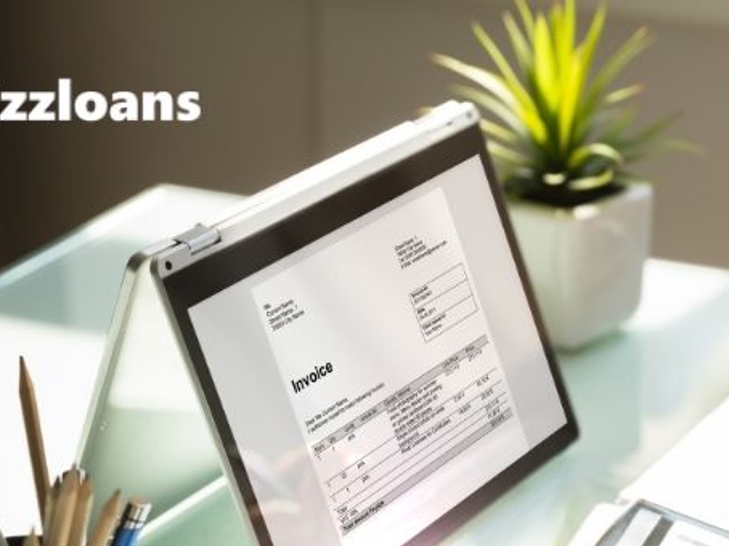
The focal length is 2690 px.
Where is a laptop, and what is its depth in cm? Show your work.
Pixel: (344, 363)
Endpoints: (248, 522), (484, 146)
Span in the image = sqrt((484 - 248)**2 + (522 - 146)**2) = 444 px
Real span ~ 21.9 cm
Distance = focal length * real span / span in the image = 2690 * 21.9 / 444 = 132.7 cm
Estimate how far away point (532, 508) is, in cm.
144.3
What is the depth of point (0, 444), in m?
1.453
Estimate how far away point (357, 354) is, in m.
1.326
